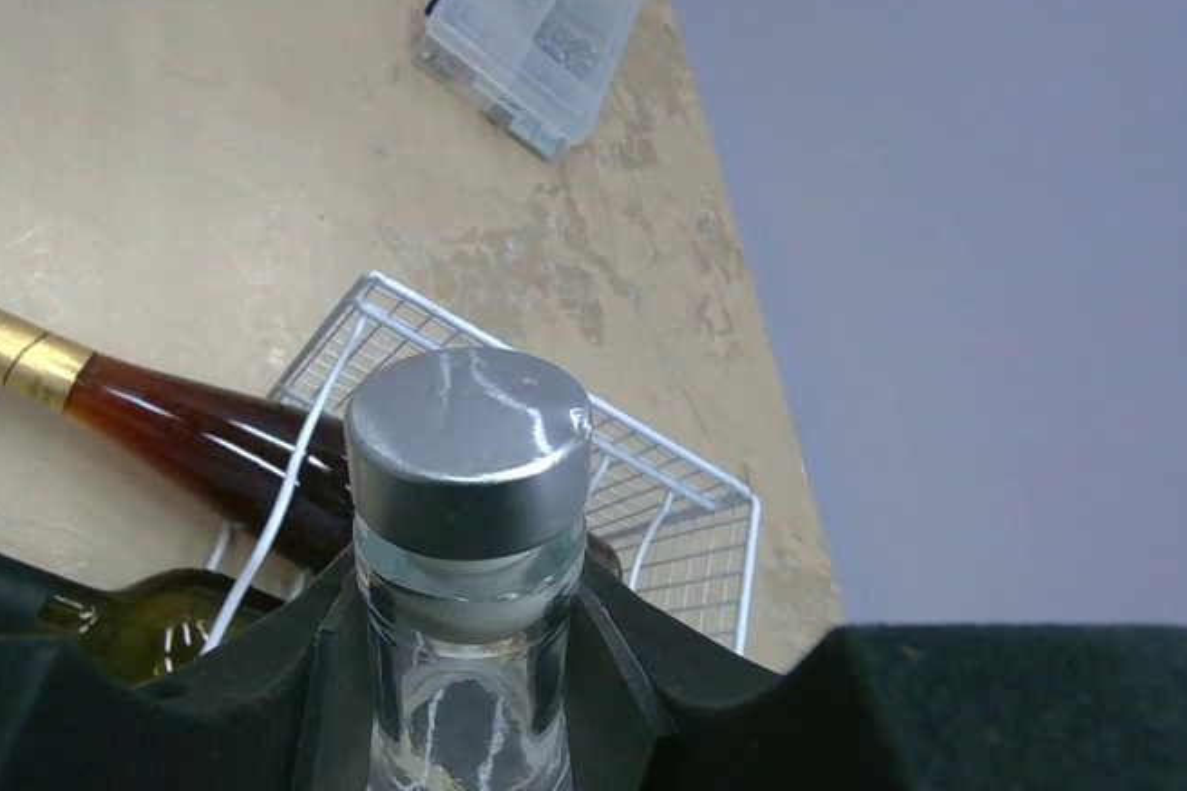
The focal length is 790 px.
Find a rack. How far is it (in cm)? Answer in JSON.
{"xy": [674, 511], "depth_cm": 38.5}
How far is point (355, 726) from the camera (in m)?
0.10
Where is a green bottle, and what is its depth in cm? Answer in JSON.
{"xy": [140, 627], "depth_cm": 28.9}
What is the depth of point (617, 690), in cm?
8.4
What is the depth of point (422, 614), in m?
0.10
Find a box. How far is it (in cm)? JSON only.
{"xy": [529, 13], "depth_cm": 56.8}
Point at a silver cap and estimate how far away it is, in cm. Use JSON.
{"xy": [471, 415], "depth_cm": 10.1}
